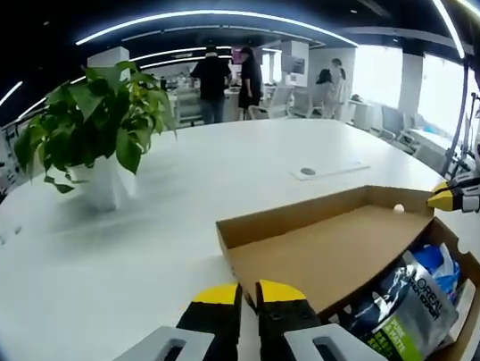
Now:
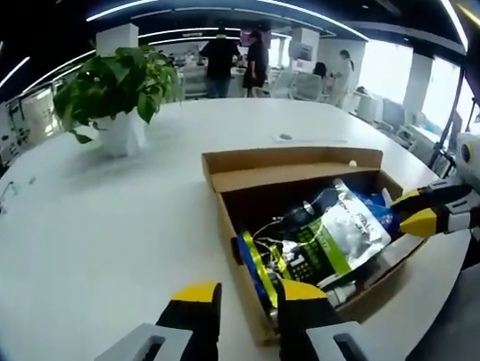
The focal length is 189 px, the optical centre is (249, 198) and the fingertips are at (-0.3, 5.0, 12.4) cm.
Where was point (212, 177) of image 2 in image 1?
[231, 253]
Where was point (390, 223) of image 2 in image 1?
[455, 293]
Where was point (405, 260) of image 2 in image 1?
[465, 326]
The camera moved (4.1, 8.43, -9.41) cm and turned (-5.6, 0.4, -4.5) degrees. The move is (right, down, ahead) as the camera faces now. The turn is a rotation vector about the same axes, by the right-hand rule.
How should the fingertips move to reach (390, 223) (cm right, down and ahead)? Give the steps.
Same point in image 1: (455, 293)
Lens distortion: too large to triangulate
Depth ≈ 20.0 cm
Right of the camera ≈ 18.9 cm
Down from the camera ≈ 3.3 cm
From the fingertips = (right, down, depth) − fingertips = (18.9, 3.3, 20.0) − (-0.3, 5.0, 12.4) = (19.2, -1.7, 7.6) cm
If I closed now, would that point be between the fingertips? no
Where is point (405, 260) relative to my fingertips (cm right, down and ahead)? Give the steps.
Same point in image 1: (465, 326)
Lens distortion: too large to triangulate
Depth ≈ 17.0 cm
Right of the camera ≈ 19.9 cm
Down from the camera ≈ 7.9 cm
From the fingertips = (right, down, depth) − fingertips = (19.9, 7.9, 17.0) − (-0.3, 5.0, 12.4) = (20.2, 2.9, 4.6) cm
If I closed now, would that point be between the fingertips? no
